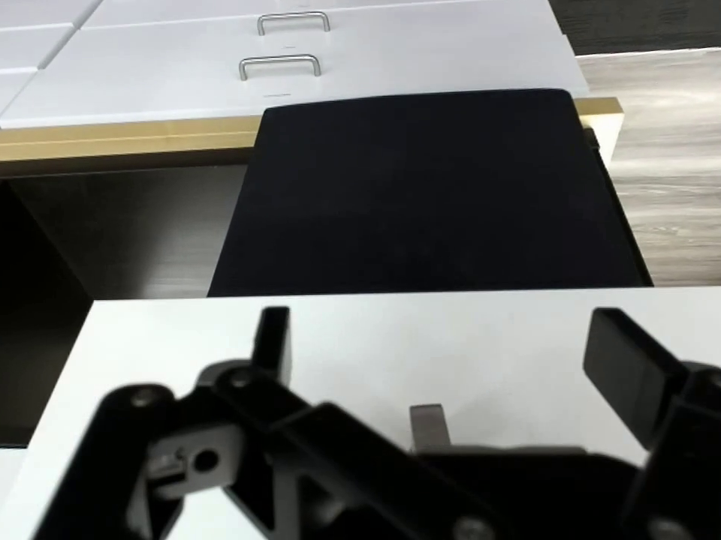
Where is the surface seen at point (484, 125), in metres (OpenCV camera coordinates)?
(0.120, -0.141, 0.543)

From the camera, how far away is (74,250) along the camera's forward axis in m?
0.79

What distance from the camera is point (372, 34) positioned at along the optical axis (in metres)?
0.83

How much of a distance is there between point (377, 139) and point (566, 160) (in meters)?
0.17

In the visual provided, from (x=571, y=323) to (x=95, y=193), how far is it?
0.65 metres

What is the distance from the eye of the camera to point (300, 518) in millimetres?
100

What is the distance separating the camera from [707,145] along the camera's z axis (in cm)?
176.6

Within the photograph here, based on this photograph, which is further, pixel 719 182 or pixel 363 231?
pixel 719 182

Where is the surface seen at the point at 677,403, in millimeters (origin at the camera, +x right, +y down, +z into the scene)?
(59, 25, 105)

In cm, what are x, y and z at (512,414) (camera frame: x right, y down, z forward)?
(5.9, 5.6, 21.6)

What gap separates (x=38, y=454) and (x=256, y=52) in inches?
28.60

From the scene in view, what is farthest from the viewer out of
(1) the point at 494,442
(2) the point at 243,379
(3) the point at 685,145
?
(3) the point at 685,145

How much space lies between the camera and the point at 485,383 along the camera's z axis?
226 millimetres

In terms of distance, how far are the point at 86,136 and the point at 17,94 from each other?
0.631 ft

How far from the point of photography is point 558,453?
0.324 feet

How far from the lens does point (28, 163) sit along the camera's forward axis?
0.71 m

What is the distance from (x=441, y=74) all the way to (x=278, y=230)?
0.40 meters

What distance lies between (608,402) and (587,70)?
65.45 inches

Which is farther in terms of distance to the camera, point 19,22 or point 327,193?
point 19,22

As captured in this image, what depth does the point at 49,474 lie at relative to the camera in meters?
0.21

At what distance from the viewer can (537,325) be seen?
243mm

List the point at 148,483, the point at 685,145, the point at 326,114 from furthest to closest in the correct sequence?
the point at 685,145, the point at 326,114, the point at 148,483
